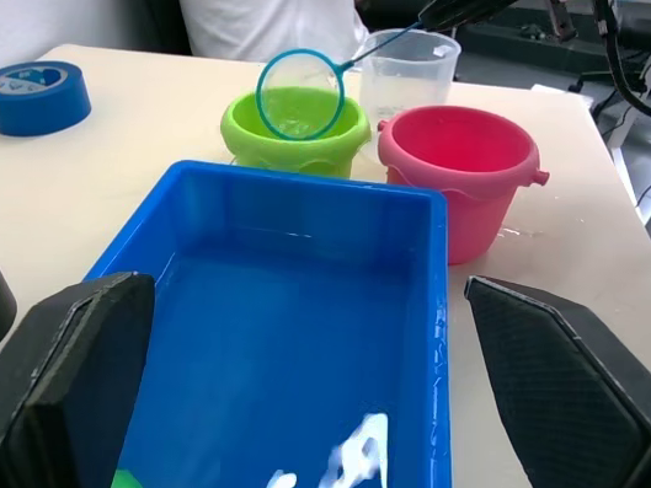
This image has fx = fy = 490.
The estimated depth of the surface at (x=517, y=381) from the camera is 80 mm.
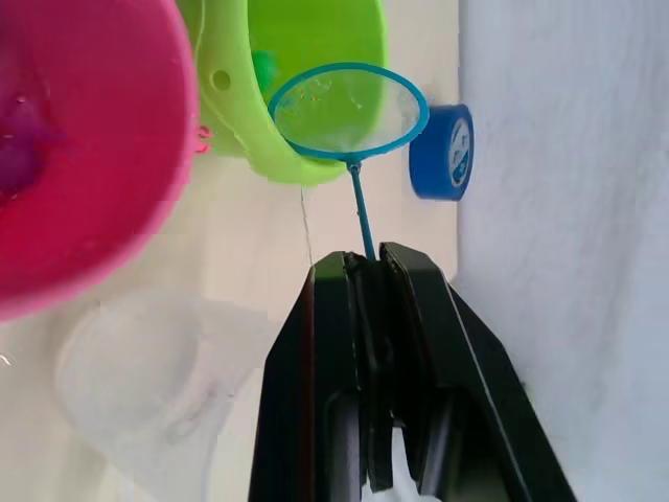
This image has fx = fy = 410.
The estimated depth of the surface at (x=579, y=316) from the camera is 704 mm.
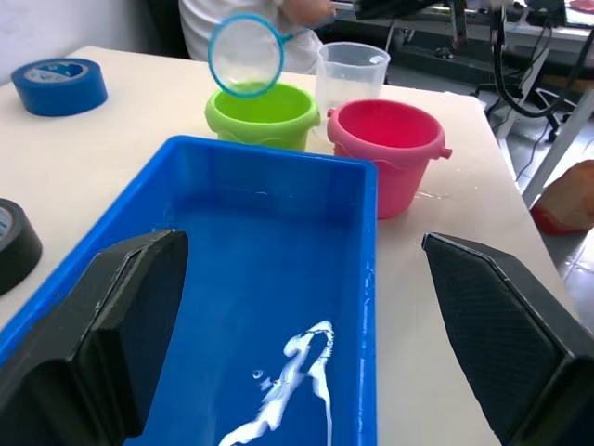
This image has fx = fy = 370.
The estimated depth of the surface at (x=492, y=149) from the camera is 512 mm.
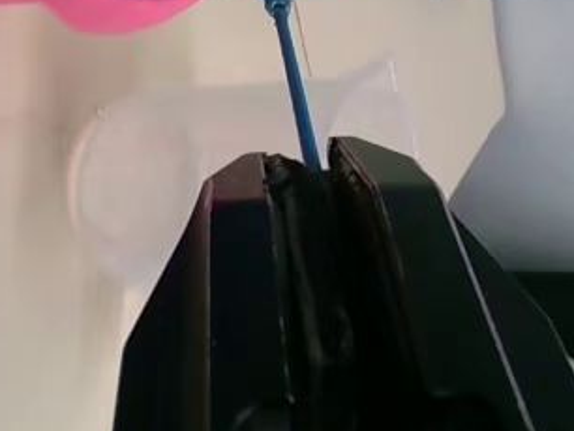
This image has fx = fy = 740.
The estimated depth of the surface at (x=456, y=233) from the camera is 69 mm.
